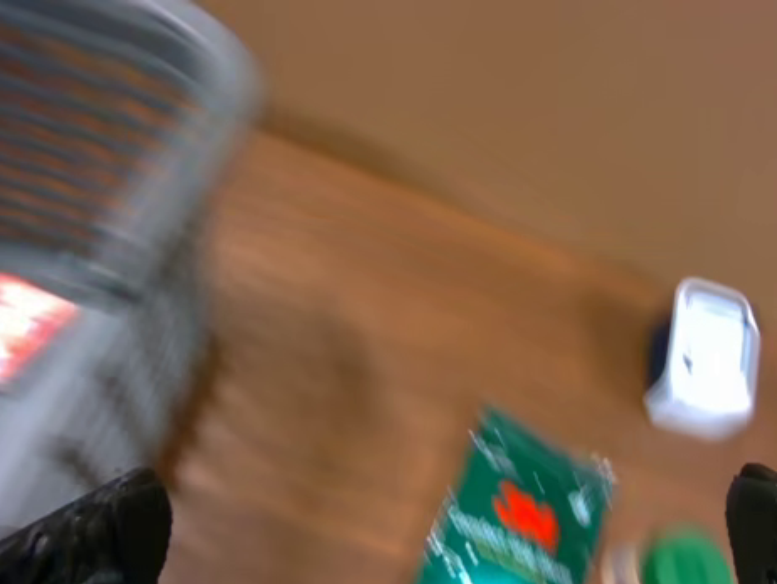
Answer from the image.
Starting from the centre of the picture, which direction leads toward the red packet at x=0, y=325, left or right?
left

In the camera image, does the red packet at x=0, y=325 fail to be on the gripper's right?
yes

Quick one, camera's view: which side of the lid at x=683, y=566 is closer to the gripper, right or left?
left

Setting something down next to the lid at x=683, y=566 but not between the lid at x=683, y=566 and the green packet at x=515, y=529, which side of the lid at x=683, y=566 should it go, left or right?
right

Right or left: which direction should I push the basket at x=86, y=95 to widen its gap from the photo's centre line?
left

